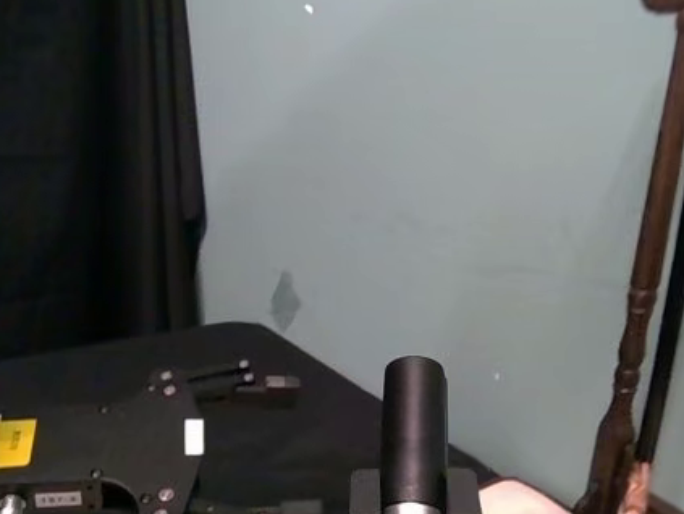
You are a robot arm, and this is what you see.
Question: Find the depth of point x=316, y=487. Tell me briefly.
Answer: Around 18.5 inches.

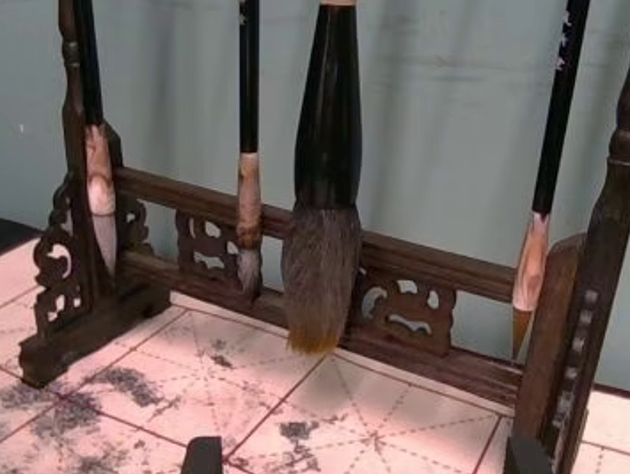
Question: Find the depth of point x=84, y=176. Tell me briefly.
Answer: Around 13.6 inches.

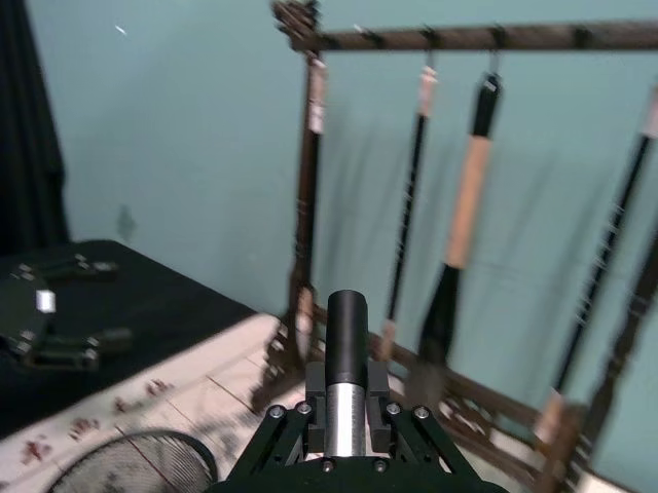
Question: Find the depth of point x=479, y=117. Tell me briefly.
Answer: Around 9.0 inches.

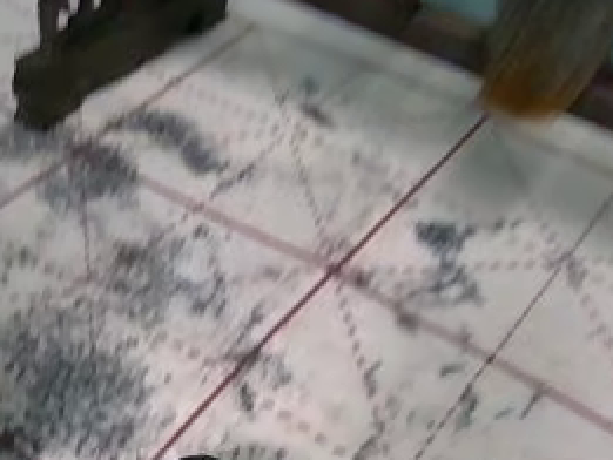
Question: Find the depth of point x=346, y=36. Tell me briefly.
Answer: Around 14.3 inches.

